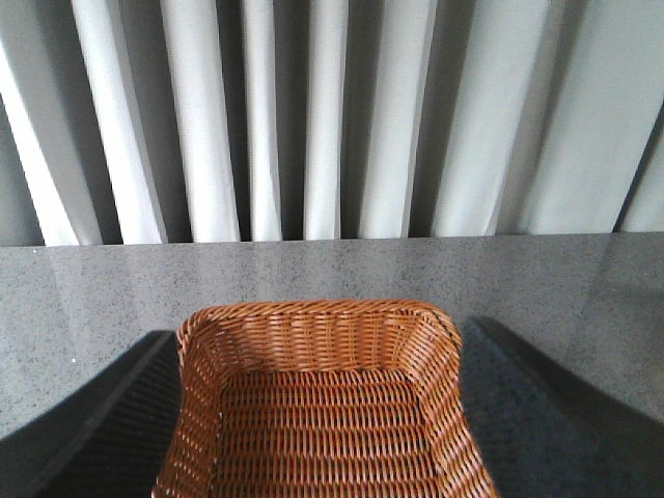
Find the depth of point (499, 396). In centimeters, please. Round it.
9 centimeters.

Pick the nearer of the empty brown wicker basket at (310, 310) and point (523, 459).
Point (523, 459).

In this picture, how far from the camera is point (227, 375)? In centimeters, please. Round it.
47 centimeters.

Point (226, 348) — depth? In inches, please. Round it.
18 inches.

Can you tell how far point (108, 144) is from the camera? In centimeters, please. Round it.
60 centimeters.

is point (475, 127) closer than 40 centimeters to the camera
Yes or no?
No.

